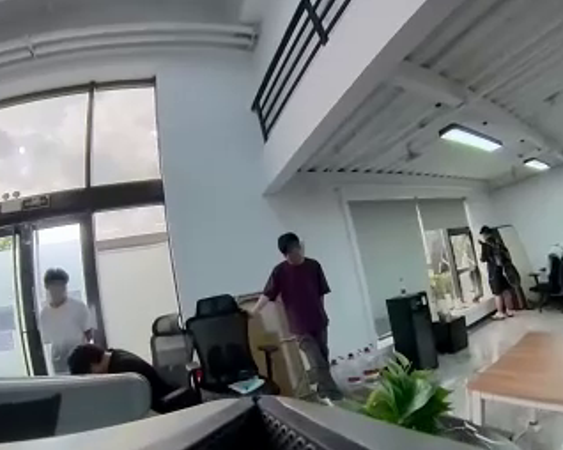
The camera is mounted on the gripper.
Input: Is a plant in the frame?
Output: yes
